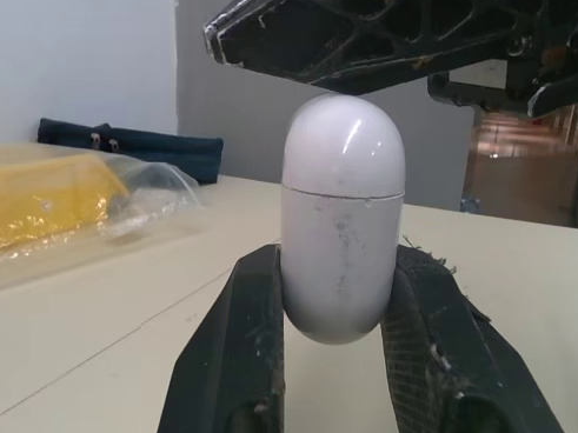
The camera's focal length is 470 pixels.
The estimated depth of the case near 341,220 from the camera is 7.5 cm.
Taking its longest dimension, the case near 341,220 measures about 4.3 cm.
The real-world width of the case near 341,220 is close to 2.1 cm.
